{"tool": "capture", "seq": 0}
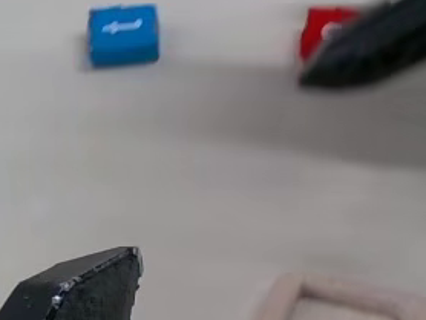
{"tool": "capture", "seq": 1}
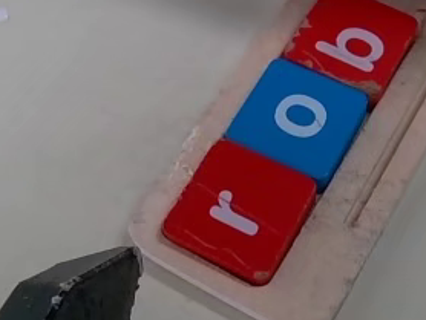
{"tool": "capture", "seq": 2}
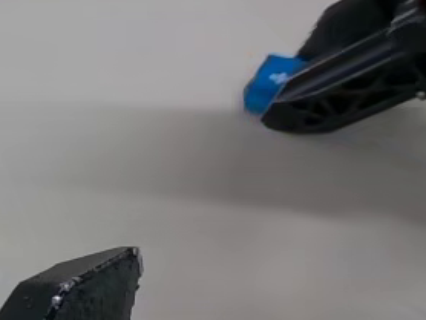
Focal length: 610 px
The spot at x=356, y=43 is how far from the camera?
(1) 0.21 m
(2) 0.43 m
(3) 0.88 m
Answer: (1) 0.21 m
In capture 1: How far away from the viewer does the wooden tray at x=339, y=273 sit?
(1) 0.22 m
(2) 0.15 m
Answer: (2) 0.15 m
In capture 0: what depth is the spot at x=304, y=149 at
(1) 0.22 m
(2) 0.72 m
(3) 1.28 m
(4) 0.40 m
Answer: (1) 0.22 m
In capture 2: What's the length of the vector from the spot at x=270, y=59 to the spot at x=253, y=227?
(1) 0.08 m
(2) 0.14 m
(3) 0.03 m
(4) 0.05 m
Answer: (1) 0.08 m
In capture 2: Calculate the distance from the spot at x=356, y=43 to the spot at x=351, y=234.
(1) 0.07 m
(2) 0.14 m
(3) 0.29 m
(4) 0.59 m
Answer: (1) 0.07 m
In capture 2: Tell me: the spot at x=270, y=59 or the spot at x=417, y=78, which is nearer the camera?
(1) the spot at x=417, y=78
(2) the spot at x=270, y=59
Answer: (1) the spot at x=417, y=78
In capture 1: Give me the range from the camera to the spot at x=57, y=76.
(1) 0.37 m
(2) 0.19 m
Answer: (2) 0.19 m
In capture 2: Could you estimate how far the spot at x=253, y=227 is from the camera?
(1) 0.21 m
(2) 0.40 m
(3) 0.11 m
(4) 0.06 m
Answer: (1) 0.21 m
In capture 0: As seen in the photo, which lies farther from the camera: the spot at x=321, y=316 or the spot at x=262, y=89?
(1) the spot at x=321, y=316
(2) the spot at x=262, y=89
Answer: (2) the spot at x=262, y=89
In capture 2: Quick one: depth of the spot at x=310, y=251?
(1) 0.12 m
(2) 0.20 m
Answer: (2) 0.20 m
